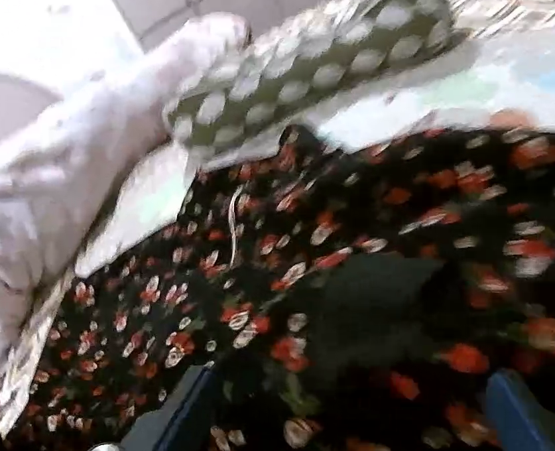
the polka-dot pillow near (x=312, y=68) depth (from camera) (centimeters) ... 50
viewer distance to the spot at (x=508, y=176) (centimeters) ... 24
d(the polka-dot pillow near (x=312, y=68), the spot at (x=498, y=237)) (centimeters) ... 37
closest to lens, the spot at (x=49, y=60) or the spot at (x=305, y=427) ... spot at (x=305, y=427)
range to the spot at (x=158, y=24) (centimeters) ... 213
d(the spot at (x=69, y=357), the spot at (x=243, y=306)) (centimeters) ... 23
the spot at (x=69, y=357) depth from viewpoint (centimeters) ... 37
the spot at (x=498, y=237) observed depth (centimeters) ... 21
